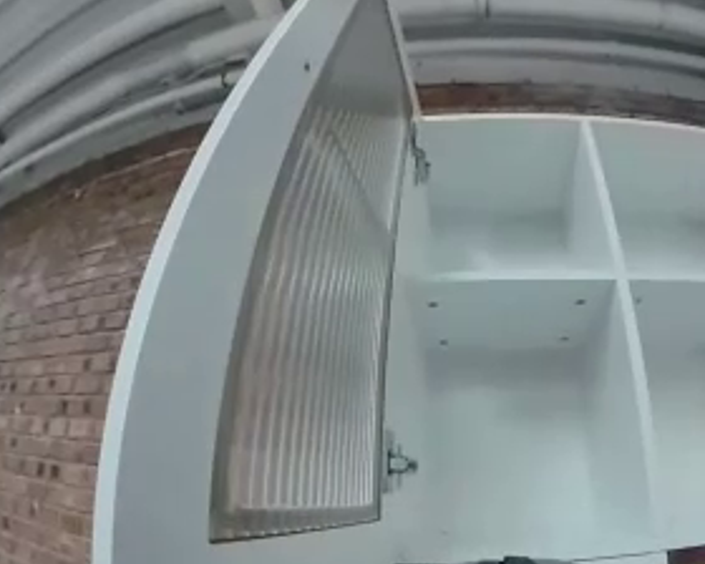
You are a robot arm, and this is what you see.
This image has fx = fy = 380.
Q: Estimate the distance between the camera and pixel column 346, row 157. Roughly is fine.
A: approx. 33 centimetres
Q: I want the depth gap: how far behind pixel column 197, row 464 is pixel column 479, row 472? Roughly is fine.
A: approx. 37 centimetres
Q: Need the camera-distance difference: pixel column 441, row 124 minus pixel column 358, row 16. Roughly is fine.
A: approx. 25 centimetres
Q: closest to cam between pixel column 696, row 197 and pixel column 592, row 61?
A: pixel column 696, row 197
Q: Pixel column 441, row 124 to pixel column 696, row 197, how far? Roughly is fine.
A: approx. 53 centimetres
